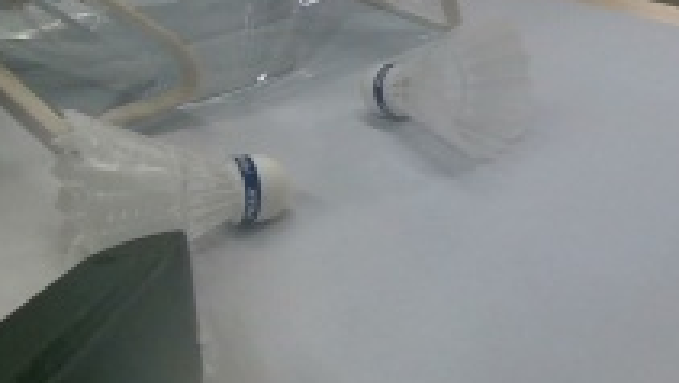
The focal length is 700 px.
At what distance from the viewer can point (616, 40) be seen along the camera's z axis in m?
0.413

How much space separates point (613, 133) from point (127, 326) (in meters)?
0.290

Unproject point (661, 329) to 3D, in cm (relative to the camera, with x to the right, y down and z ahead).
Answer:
(10.0, 4.3, 20.4)

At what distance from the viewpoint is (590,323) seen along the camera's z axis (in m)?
0.210

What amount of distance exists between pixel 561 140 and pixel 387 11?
0.195 m

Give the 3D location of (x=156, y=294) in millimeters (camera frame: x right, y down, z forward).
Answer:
(-18, 10, 73)

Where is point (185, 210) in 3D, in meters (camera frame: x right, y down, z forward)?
(-0.051, 0.007, 0.252)

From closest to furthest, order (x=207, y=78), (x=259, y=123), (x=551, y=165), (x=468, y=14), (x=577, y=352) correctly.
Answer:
(x=577, y=352)
(x=551, y=165)
(x=259, y=123)
(x=207, y=78)
(x=468, y=14)

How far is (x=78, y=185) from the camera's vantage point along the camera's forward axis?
0.747ft

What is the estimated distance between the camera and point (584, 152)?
0.990 feet

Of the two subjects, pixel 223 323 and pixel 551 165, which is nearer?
pixel 223 323

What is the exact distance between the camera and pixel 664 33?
1.363 ft

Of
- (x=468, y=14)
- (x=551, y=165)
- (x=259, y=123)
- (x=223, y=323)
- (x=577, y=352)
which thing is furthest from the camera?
(x=468, y=14)

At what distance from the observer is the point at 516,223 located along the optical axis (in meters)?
0.262

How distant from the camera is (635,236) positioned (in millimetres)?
246

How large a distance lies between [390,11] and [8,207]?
26.2 centimetres

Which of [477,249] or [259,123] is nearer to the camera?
[477,249]

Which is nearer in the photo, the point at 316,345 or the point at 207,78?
the point at 316,345

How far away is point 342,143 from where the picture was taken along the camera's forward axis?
0.333 m

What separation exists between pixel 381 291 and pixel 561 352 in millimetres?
65

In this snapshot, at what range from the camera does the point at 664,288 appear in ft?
0.721

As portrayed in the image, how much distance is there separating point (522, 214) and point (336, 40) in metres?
0.222
